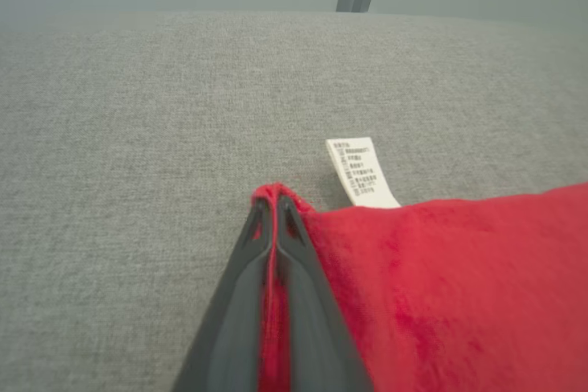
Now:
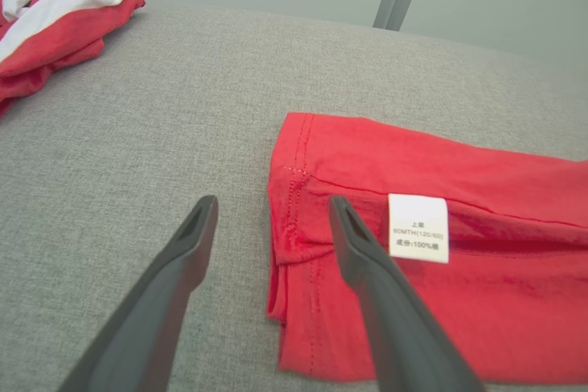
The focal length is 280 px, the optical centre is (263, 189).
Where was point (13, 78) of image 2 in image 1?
out of view
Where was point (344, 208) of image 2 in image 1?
moved
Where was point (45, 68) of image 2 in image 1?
out of view
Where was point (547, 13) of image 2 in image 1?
out of view
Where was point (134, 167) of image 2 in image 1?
out of view
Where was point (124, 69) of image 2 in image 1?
out of view
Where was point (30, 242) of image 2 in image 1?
out of view
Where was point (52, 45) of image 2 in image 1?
out of view
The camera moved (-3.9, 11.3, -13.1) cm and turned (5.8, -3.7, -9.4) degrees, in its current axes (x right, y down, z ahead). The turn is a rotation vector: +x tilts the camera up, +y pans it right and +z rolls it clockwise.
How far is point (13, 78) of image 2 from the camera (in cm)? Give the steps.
In image 1: out of view, so can't triangulate
Depth by eye ≈ 18.5 cm
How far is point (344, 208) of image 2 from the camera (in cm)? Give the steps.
In image 1: it moved, so can't triangulate
Depth by eye ≈ 9.7 cm
